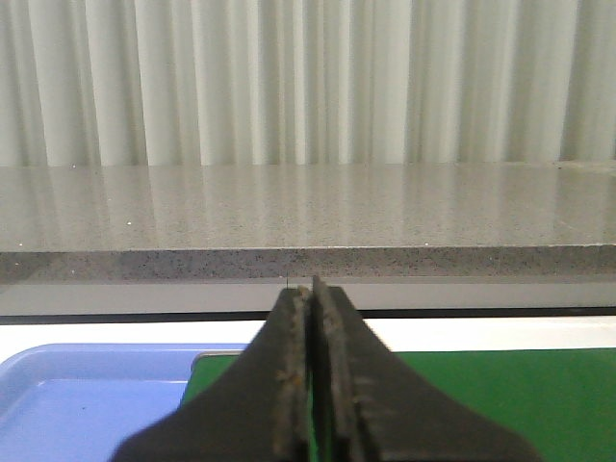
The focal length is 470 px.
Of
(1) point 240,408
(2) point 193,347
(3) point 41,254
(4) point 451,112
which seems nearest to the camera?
(1) point 240,408

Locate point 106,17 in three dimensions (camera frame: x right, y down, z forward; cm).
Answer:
(-44.3, -42.0, 104.2)

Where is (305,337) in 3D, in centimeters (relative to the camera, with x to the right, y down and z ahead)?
(-0.1, 2.9, 10.6)

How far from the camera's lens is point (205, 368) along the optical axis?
0.37 m

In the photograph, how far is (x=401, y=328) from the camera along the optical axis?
0.57 metres

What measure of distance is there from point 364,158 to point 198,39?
455mm

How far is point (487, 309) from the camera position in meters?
0.60

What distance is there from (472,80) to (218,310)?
2.539ft

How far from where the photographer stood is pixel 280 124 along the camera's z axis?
111.3 centimetres

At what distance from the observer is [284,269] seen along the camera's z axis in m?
0.57

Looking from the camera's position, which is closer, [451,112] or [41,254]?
[41,254]

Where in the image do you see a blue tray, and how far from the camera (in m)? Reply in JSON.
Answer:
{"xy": [87, 395], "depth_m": 0.448}

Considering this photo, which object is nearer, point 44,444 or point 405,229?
point 44,444

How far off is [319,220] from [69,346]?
34.3 cm

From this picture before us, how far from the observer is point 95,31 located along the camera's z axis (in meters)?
1.04

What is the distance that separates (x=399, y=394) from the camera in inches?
2.82

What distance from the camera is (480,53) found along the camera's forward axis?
1037 millimetres

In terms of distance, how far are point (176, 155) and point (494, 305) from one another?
2.647 ft
